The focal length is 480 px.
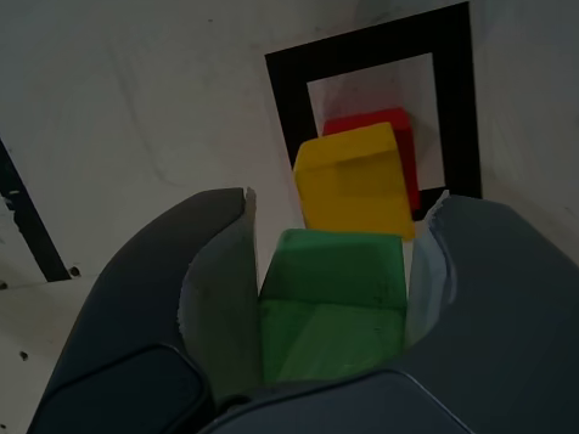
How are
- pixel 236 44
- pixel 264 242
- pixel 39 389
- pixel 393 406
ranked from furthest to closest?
pixel 39 389 > pixel 264 242 > pixel 236 44 > pixel 393 406

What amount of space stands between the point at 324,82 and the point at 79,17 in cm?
13.3

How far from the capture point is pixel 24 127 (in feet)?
0.901

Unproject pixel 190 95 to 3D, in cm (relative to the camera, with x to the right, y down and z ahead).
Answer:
(-5.4, -6.6, 25.7)

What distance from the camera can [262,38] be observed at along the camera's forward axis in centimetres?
24.2

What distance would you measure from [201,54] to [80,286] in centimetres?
18.2

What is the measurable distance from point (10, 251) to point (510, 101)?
0.321m

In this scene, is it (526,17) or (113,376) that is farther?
(526,17)

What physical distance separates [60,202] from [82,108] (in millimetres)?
66

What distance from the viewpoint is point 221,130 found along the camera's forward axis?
26.4 centimetres

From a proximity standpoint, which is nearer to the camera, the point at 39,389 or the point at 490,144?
the point at 490,144

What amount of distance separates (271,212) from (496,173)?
0.123 m

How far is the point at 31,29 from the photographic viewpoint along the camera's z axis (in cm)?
25.0

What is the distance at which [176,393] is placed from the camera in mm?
64

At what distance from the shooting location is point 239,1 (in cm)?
23.5

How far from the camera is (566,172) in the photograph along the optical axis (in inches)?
10.07

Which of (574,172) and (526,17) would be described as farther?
(574,172)

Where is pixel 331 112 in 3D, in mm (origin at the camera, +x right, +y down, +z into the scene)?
(22, -55, 254)

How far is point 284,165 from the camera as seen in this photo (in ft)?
0.884

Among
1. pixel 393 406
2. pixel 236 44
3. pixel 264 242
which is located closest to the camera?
pixel 393 406

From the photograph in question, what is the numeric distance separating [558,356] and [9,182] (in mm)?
316

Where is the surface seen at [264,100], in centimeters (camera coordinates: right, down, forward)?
(-1.4, -6.2, 25.5)

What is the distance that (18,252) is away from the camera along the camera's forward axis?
0.314m
